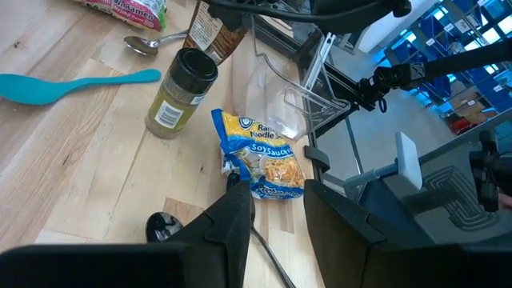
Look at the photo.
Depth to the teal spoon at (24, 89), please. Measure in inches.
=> Estimated at 9.5 in.
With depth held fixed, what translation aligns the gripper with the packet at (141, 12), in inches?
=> The offset is 6.9 in to the left and 4.3 in up.
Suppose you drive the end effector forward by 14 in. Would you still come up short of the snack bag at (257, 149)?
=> no
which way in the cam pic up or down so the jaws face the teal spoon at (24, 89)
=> Up from the camera's view.
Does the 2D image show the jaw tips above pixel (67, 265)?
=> Yes.
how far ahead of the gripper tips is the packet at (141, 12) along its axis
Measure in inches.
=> That'd be 12.1 in.
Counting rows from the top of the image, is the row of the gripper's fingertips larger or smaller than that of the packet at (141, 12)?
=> The row number is larger for the gripper's fingertips.
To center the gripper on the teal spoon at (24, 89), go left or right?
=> Left, as far as I can tell.
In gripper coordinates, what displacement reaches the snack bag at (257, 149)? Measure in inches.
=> In the end effector's own frame, reaching the snack bag at (257, 149) takes a move of 0.5 in to the left, 2.4 in down and 8.5 in forward.
